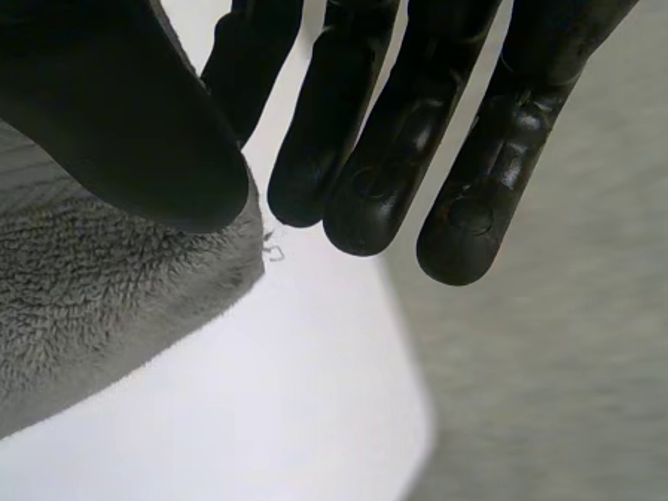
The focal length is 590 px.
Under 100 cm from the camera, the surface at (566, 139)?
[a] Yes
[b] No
[a] Yes

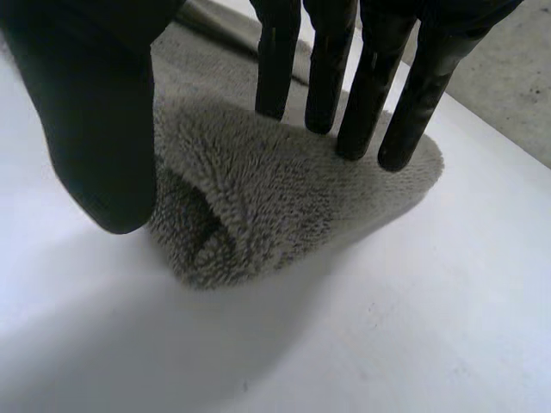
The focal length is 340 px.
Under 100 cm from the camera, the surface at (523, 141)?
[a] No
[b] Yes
[b] Yes

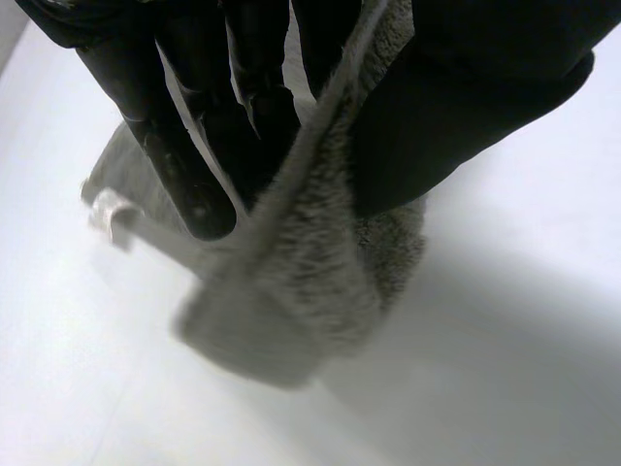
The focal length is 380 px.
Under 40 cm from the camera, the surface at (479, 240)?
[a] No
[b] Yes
[b] Yes

